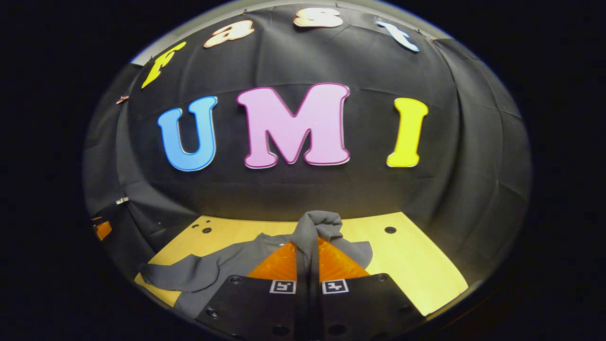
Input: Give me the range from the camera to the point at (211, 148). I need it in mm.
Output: About 476 mm
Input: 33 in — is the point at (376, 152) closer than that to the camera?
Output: Yes
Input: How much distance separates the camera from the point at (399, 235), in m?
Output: About 0.492 m
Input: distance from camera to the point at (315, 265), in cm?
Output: About 8.8 cm
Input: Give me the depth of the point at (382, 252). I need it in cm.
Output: About 42.7 cm
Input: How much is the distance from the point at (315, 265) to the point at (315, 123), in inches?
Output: About 17.4 in
